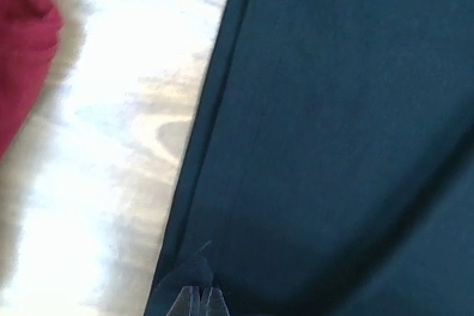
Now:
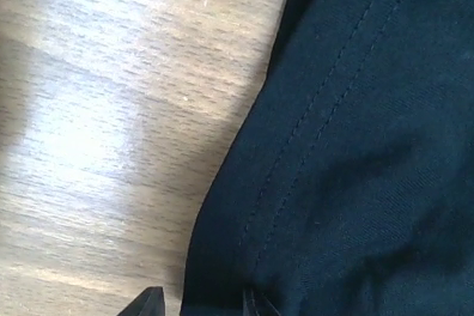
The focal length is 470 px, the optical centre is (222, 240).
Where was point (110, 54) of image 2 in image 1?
[72, 231]
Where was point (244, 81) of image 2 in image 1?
[153, 244]
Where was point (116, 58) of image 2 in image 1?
[76, 233]
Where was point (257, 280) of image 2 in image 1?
moved
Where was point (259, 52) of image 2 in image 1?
[160, 228]
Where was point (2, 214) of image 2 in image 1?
out of view
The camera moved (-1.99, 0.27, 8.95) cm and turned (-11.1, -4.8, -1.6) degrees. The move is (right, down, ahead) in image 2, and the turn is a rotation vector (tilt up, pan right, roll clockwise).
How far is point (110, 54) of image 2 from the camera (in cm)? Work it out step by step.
Same point in image 1: (72, 231)
Lens distortion: small
Without the rotation = (72, 231) rotated by (11.1, 4.8, 1.6) degrees = (113, 136)
Parallax in y = 136 - 54 = 82 px
Pixels from centre = 136 - 240 = -104 px
Depth = (focal length * move down - pixels from centre * move ahead) / parallax = (470 * 0.27 - (-104) * 8.95) / 82 = (126.9 - (-930.8)) / 82 = 1057.7 / 82 = 12.9 cm
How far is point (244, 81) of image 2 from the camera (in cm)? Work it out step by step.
Same point in image 1: (153, 244)
Lens distortion: small
Without the rotation = (153, 244) rotated by (11.1, 4.8, 1.6) degrees = (193, 151)
Parallax in y = 151 - 81 = 70 px
Pixels from centre = 151 - 240 = -89 px
Depth = (focal length * move down - pixels from centre * move ahead) / parallax = (470 * 0.27 - (-89) * 8.95) / 70 = (126.9 - (-796.55)) / 70 = 923.45 / 70 = 13.2 cm
